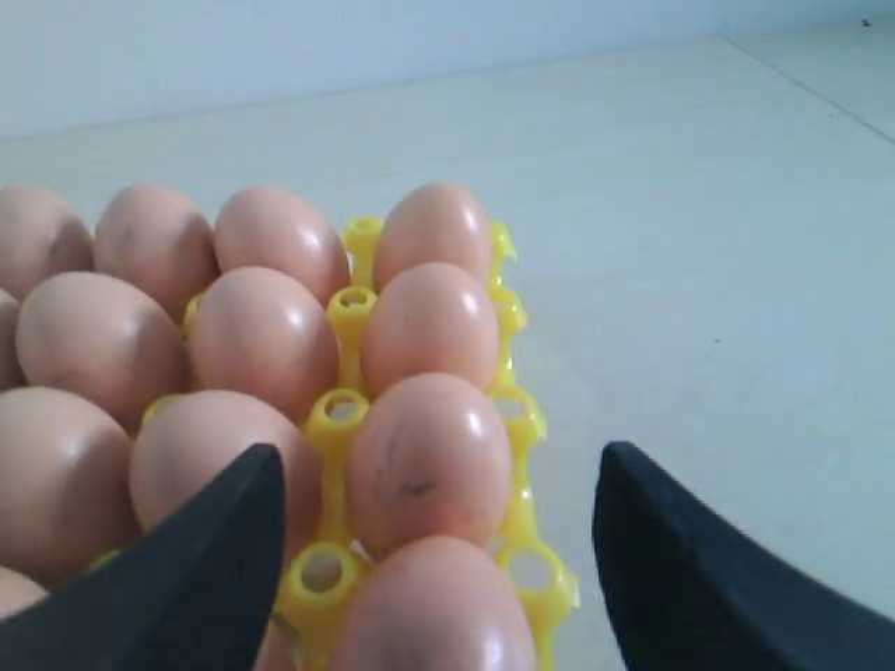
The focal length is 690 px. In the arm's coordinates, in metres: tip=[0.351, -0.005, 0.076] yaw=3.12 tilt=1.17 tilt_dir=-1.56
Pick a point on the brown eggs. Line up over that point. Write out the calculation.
Brown eggs: at (427, 463)
Going straight down, the gripper lands at: (448, 559)
Gap right in the image ≈ -0.005 m
Gap up in the image ≈ 0.028 m
Image right, in the arm's axes = (cos(yaw), sin(yaw)) = (cos(3.12), sin(3.12)) = (-1.000, 0.022)
Image up, in the arm's axes = (-sin(yaw), cos(yaw)) = (-0.022, -1.000)
Move = gap right * image right + gap up * image up = -0.005 * (-1.000, 0.022) + 0.028 * (-0.022, -1.000) = (0.004, -0.028) m
Goal = tip + move = (0.351, -0.005) + (0.004, -0.028) = (0.355, -0.033) m
Length of the move = sqrt(0.004^2 + (-0.028)^2) = 0.028 m
Lined up to begin with (within 0.02 m)? 0.028 >= 0.02, so no
